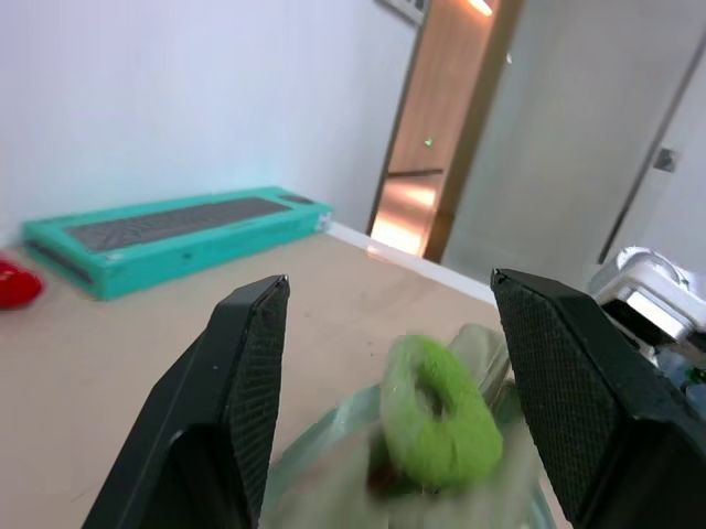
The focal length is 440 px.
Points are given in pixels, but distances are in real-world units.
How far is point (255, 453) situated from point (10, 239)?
2.029 feet

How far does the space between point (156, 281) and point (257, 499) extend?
1.681 feet

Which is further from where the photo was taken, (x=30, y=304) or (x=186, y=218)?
(x=186, y=218)

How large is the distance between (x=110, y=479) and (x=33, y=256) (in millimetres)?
580

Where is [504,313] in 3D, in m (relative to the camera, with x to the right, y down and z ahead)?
(0.035, 0.011, 0.101)

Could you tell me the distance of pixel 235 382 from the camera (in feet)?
0.209

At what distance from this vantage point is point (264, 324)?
0.080 m

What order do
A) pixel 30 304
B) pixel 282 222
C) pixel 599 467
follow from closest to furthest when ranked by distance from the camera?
pixel 599 467 < pixel 30 304 < pixel 282 222

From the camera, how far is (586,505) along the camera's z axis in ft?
0.222

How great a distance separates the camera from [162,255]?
0.528 meters

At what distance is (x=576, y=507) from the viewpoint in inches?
2.75

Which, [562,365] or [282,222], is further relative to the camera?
[282,222]

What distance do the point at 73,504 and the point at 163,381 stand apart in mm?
278

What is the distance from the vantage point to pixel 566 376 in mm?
69

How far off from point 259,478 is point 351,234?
83.5 cm

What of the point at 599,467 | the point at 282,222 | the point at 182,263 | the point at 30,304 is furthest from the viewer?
the point at 282,222

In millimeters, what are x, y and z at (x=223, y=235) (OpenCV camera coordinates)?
(-184, -44, 618)

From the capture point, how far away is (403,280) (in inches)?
29.13

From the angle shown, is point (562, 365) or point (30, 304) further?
point (30, 304)

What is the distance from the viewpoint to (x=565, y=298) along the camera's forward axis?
3.00 inches

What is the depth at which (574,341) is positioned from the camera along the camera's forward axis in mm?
67

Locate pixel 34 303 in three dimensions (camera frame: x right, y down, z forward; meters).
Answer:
(-0.331, 0.039, 0.447)

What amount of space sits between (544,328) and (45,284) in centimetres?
55.5
